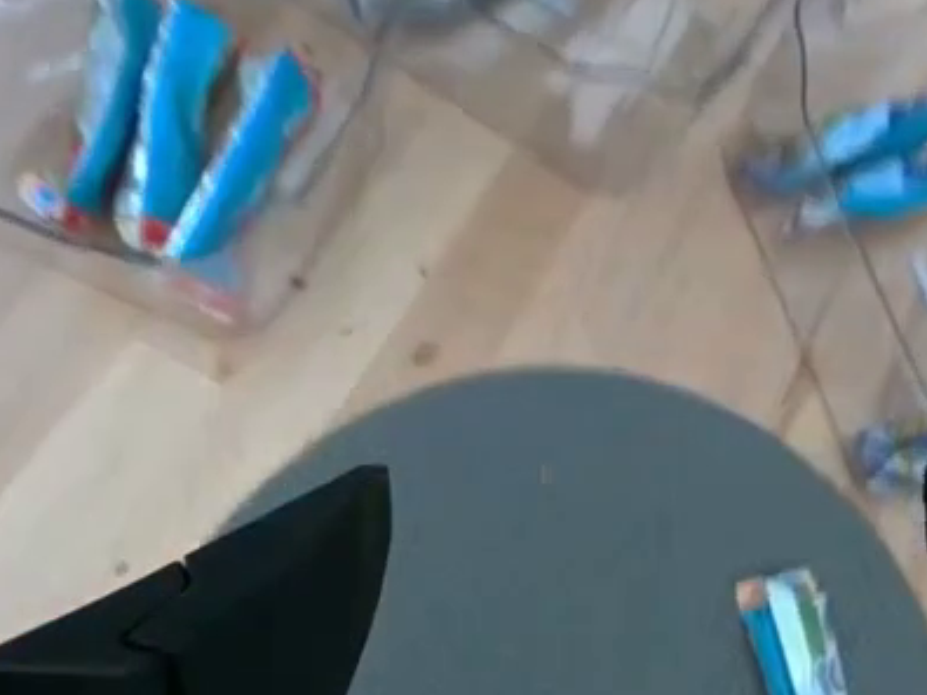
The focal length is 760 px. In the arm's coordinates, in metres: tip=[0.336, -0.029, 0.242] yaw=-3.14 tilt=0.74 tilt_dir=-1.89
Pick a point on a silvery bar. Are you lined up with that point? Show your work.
Silvery bar: pixel (799, 660)
Spot straight below the gripper: (449, 578)
Gap right in the image ≈ 0.155 m
Gap up in the image ≈ -0.035 m
Image right, in the arm's axes = (cos(yaw), sin(yaw)) = (cos(-3.14), sin(-3.14)) = (-1.000, -0.002)
Image up, in the arm's axes = (-sin(yaw), cos(yaw)) = (0.002, -1.000)
Move = gap right × image right + gap up × image up = 0.155 × (-1.000, -0.002) + (-0.035) × (0.002, -1.000) = (-0.155, 0.035) m
New position = tip + move = (0.336, -0.029) + (-0.155, 0.035) = (0.181, 0.006) m
Distance to move = √((-0.155)² + 0.035²) = 0.159 m
Lined up (within 0.02 m)? 0.159 ≥ 0.02, so no
